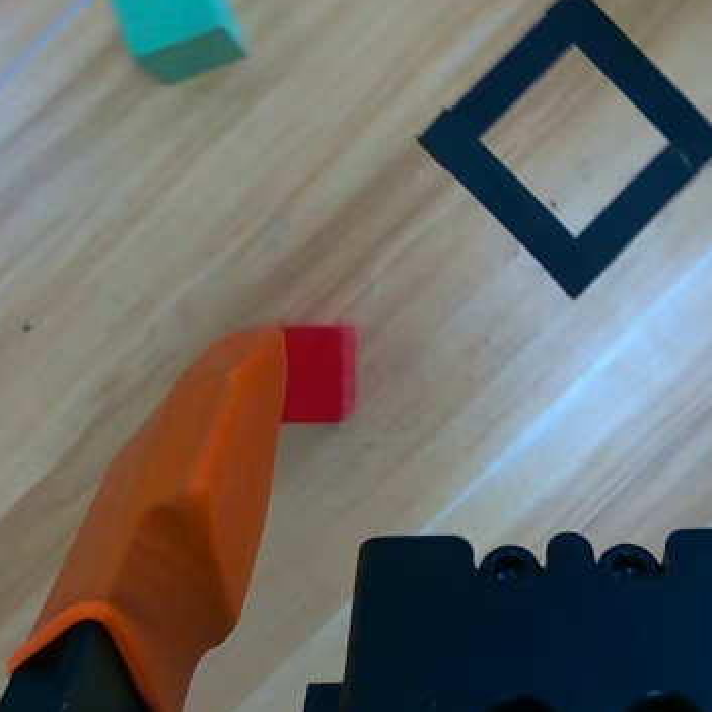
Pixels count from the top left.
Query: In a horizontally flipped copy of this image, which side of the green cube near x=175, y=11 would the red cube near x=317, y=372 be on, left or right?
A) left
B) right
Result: A
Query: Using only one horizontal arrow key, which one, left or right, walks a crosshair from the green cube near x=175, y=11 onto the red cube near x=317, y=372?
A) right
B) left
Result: A
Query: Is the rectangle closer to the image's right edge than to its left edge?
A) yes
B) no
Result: A
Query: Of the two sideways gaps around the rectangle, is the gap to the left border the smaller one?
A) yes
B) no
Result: B
